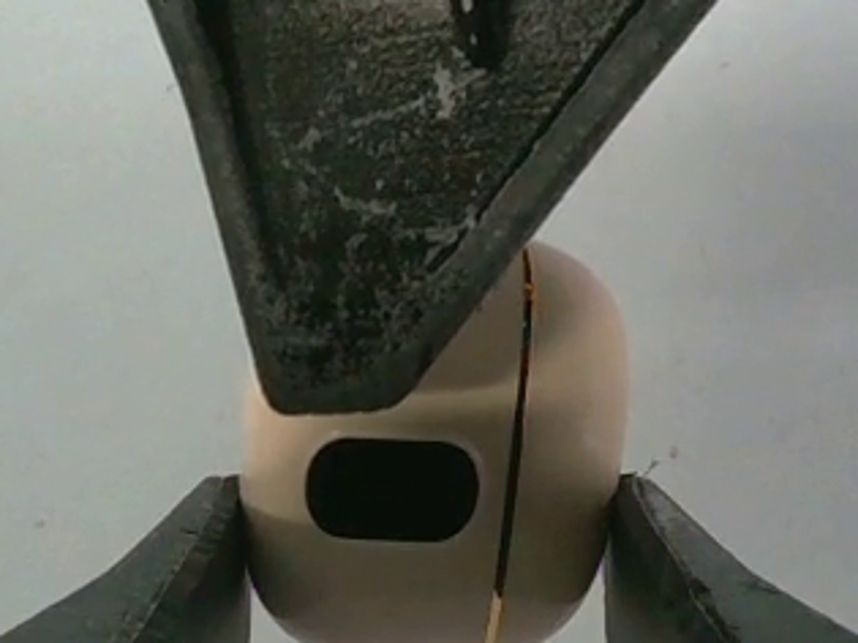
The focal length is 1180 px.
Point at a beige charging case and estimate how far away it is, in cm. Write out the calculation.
Pixel: (439, 497)
Edges: (243, 452), (619, 452)
Size in the image = 619 - 243 = 376 px
Real size ≈ 4.3 cm
Distance = focal length · real size / size in the image = 1180 · 4.3 / 376 = 13.5 cm
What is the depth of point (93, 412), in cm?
32.9
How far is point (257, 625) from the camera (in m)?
0.350
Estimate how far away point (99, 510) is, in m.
0.329
